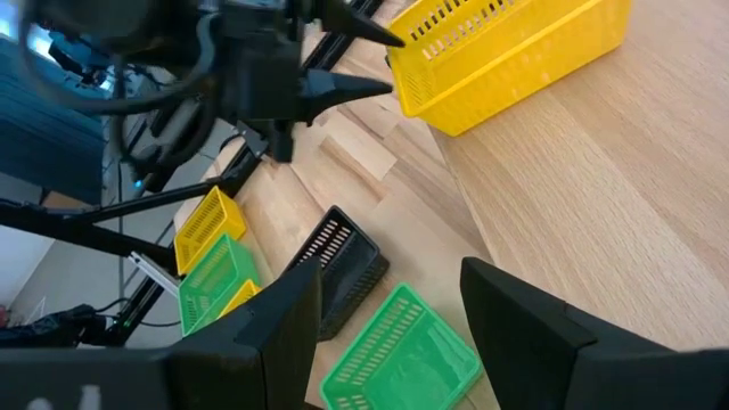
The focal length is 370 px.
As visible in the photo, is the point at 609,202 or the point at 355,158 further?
the point at 355,158

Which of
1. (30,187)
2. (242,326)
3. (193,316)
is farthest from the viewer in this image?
(30,187)

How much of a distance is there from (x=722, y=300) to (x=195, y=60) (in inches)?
12.92

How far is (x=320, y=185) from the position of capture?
0.617m

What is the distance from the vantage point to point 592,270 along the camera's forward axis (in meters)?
0.203

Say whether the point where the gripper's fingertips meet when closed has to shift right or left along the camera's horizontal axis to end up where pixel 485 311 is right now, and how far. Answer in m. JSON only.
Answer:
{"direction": "right", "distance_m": 0.020}

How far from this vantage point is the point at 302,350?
82 mm

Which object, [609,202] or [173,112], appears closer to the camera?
[609,202]

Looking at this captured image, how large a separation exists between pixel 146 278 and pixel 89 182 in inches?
137.22

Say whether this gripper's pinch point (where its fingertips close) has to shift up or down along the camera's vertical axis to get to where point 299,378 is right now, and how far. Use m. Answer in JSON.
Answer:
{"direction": "down", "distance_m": 0.019}

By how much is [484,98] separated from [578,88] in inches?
2.43

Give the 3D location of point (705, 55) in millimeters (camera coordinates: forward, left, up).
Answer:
(211, -199, 88)

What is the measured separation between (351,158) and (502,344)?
527mm

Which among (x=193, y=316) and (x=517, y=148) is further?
(x=193, y=316)

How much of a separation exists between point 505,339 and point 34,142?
14.621ft

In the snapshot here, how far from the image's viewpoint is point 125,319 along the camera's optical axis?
2.822 ft

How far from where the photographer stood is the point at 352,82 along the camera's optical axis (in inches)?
12.10

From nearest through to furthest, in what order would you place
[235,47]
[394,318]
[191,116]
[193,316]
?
1. [235,47]
2. [394,318]
3. [193,316]
4. [191,116]

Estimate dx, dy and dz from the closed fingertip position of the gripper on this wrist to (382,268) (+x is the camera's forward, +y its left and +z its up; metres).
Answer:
(0.346, -0.014, -0.056)

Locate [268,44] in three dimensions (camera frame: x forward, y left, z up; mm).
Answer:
(210, 54, 94)

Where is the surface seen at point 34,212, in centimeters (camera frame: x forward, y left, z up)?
(58.5, 52.7, -0.7)

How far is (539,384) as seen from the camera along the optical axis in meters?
0.070

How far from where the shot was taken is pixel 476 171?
27.2cm

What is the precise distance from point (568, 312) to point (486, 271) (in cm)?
2.5

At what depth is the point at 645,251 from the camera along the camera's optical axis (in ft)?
0.630

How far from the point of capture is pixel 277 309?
0.232 feet

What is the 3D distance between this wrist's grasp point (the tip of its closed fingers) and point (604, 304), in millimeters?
149
